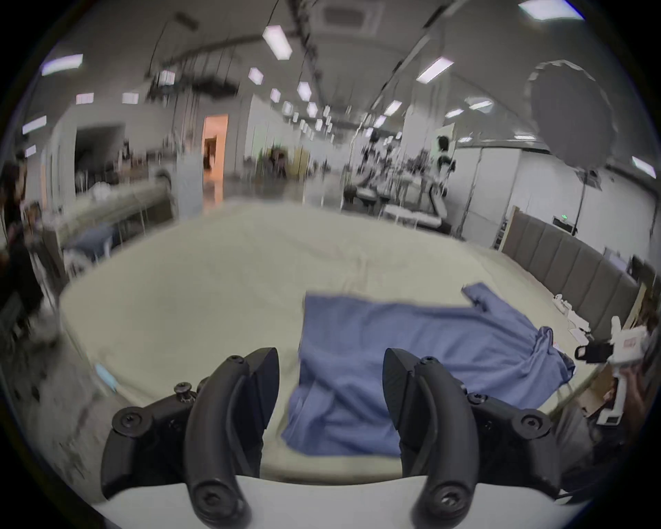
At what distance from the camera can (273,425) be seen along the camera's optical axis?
174mm

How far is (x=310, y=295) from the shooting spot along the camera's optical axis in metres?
0.400

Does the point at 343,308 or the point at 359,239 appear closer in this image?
the point at 343,308

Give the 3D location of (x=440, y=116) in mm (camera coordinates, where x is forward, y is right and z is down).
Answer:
(4326, 3426, -4654)

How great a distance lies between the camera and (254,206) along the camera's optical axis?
1024mm

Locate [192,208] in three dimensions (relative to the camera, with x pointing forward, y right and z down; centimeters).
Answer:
(216.7, -188.3, -77.5)

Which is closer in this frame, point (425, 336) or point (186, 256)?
point (425, 336)

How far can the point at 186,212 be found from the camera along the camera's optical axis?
2.063m

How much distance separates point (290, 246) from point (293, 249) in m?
0.031

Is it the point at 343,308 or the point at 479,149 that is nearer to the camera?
the point at 343,308

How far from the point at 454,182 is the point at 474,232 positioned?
4.541 ft

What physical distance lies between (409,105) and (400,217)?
19.564ft

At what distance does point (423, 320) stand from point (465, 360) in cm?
12.2

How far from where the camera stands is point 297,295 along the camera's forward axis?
403 mm

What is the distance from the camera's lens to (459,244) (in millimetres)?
1037

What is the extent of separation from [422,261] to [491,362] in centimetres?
45.3

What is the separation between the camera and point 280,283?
1.407 feet

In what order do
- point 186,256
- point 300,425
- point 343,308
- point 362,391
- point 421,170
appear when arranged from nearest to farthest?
1. point 300,425
2. point 362,391
3. point 343,308
4. point 186,256
5. point 421,170

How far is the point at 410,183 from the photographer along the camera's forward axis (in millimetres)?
3585

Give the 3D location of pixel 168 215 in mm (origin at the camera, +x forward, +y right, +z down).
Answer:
(1383, -1516, -468)

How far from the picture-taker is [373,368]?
25.9 cm

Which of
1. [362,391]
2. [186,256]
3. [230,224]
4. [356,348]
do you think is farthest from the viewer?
[230,224]

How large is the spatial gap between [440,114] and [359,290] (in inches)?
275.38
